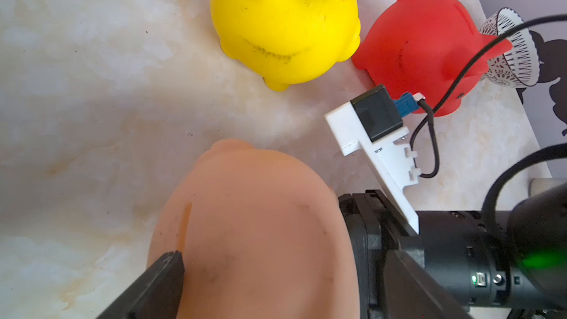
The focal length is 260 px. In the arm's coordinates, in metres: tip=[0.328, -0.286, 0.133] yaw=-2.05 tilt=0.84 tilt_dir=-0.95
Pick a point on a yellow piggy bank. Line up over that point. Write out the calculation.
Yellow piggy bank: pixel (284, 0)
Going straight down, the gripper lands at: (212, 230)
Error right in the picture ≈ 0.015 m
Error up in the picture ≈ 0.133 m
Picture right, in the arm's axes = (cos(yaw), sin(yaw)) = (cos(-2.05), sin(-2.05)) = (-0.461, -0.887)
Picture up, in the arm's axes = (-sin(yaw), cos(yaw)) = (0.887, -0.461)
Move = error right · picture right + error up · picture up = 0.015 · (-0.461, -0.887) + 0.133 · (0.887, -0.461) = (0.111, -0.075) m
Target = tip + move = (0.328, -0.286) + (0.111, -0.075) = (0.439, -0.361) m
Length of the move = √(0.111² + (-0.075)²) = 0.134 m
Lined up before the move (within 0.02 m)? 0.134 ≥ 0.02, so no
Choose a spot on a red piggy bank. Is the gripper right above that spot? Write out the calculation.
Red piggy bank: pixel (422, 41)
Going straight down, the gripper lands at: (212, 230)
Error right in the picture ≈ 0.159 m
Error up in the picture ≈ 0.148 m
Picture right, in the arm's axes = (cos(yaw), sin(yaw)) = (cos(-2.05), sin(-2.05)) = (-0.461, -0.887)
Picture up, in the arm's axes = (-sin(yaw), cos(yaw)) = (0.887, -0.461)
Move = error right · picture right + error up · picture up = 0.159 · (-0.461, -0.887) + 0.148 · (0.887, -0.461) = (0.058, -0.209) m
Target = tip + move = (0.328, -0.286) + (0.058, -0.209) = (0.386, -0.495) m
Length of the move = √(0.058² + (-0.209)²) = 0.217 m
Lined up (within 0.02 m)? 0.217 ≥ 0.02, so no
